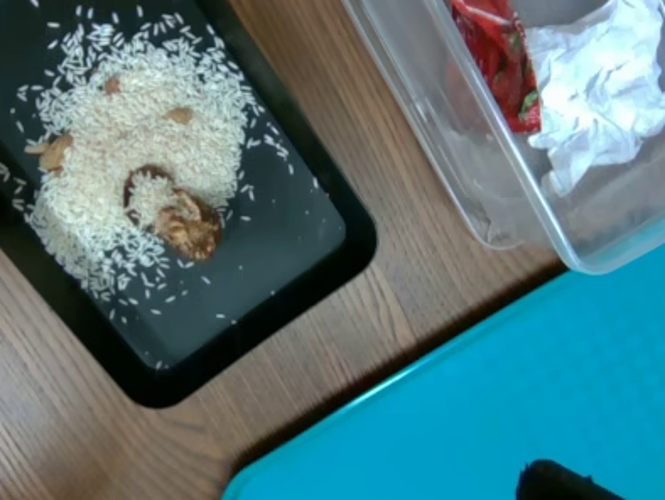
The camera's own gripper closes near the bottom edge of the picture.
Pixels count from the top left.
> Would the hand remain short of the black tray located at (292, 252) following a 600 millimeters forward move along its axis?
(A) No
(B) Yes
(A) No
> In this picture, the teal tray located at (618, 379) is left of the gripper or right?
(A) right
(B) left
(A) right
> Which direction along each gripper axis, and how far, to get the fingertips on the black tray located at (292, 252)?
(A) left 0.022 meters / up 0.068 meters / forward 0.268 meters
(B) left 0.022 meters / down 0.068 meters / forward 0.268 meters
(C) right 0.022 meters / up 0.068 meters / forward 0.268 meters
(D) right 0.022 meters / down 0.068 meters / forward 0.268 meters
(D) right 0.022 meters / down 0.068 meters / forward 0.268 meters
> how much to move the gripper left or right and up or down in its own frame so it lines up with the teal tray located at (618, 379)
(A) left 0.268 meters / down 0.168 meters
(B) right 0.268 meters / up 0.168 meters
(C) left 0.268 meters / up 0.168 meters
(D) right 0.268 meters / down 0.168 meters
(D) right 0.268 meters / down 0.168 meters
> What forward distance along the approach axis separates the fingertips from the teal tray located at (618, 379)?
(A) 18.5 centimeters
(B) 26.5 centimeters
(B) 26.5 centimeters
